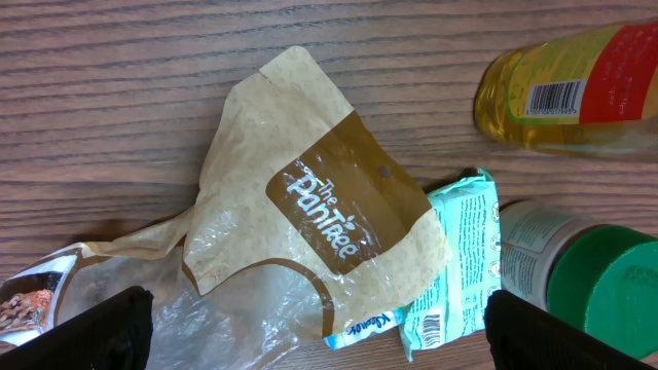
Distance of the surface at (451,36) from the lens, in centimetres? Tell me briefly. Roughly 20.3 cm.
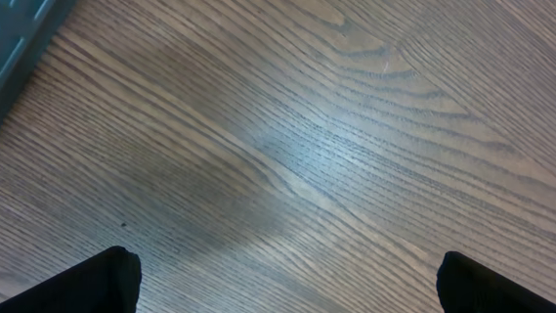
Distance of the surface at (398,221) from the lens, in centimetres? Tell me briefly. Roughly 25.9 cm.
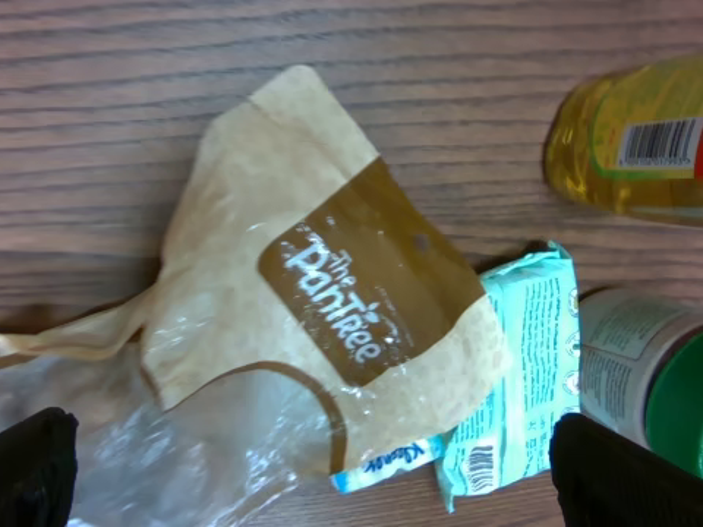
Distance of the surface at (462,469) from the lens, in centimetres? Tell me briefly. Roughly 22.1 cm.
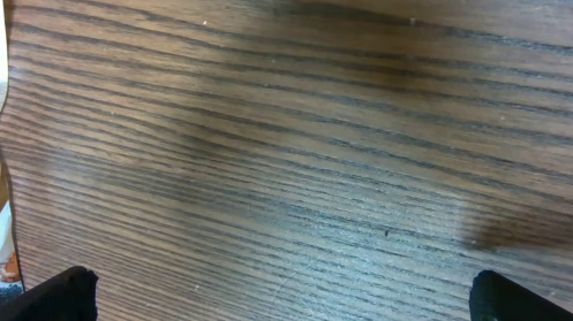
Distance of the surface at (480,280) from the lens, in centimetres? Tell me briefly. Roughly 9.1 cm.
